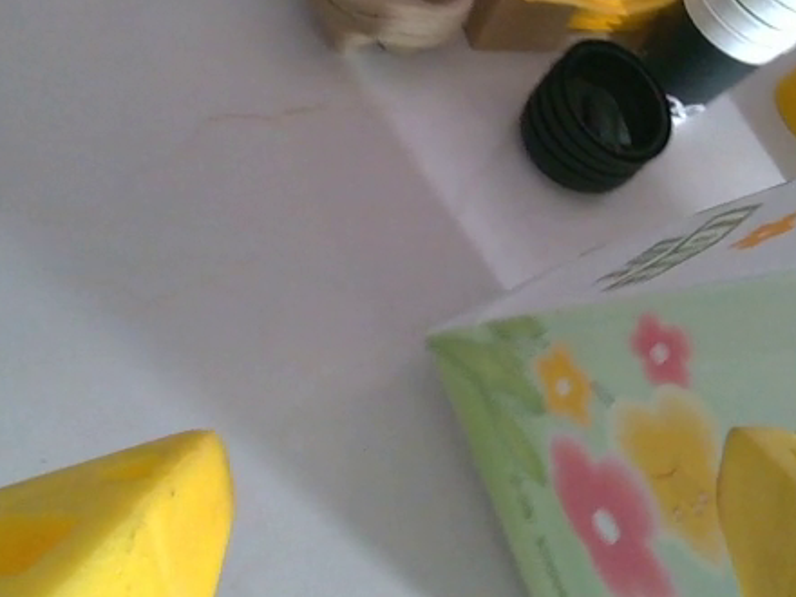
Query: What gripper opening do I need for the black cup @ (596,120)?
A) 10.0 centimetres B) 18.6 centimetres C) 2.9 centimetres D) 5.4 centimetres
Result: A) 10.0 centimetres
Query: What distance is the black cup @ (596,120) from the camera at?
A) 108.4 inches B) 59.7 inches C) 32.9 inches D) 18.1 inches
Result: D) 18.1 inches
